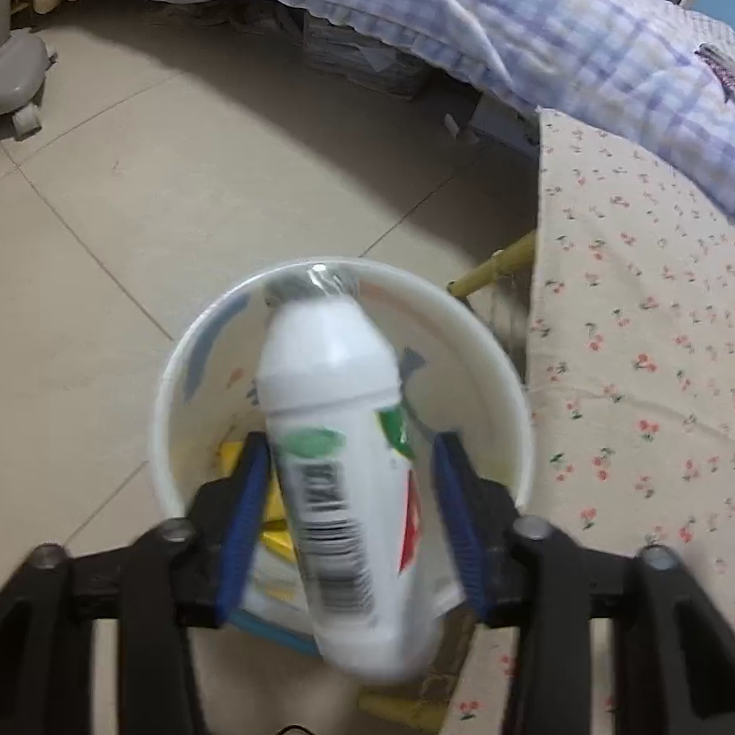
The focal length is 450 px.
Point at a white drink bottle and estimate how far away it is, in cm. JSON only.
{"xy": [342, 458], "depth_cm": 9.6}
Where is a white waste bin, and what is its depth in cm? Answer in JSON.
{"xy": [504, 379], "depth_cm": 22.7}
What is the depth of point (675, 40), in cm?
35.8
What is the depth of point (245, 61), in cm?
83.0
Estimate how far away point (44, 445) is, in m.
0.421
